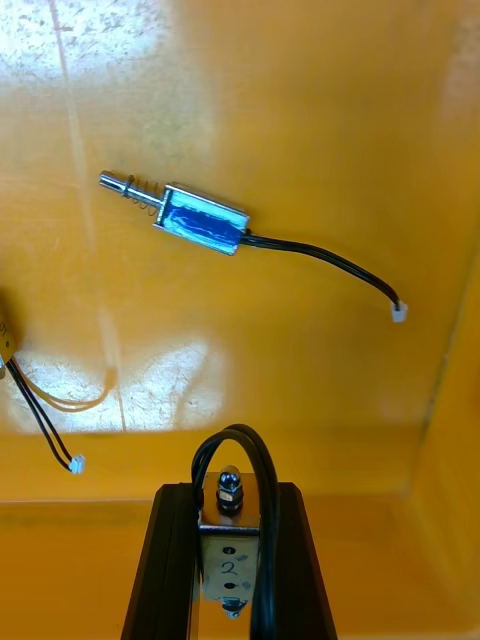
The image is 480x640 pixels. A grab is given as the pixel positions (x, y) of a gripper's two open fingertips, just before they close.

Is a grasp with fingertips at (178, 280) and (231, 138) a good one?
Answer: Yes

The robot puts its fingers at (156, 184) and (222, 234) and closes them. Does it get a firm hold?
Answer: No

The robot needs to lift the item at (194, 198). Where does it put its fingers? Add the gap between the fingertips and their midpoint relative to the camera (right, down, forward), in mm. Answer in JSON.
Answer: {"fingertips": [[221, 300], [287, 154]], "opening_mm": 60, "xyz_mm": [8, -29, 148]}

